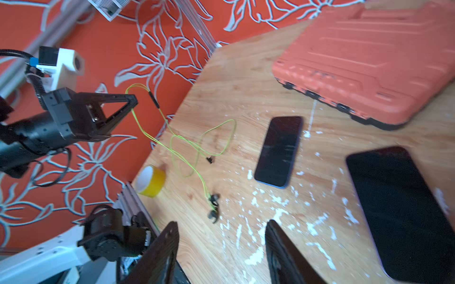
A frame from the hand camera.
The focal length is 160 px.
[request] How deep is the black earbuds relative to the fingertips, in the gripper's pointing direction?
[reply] 0.198 m
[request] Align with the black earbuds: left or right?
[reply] Left
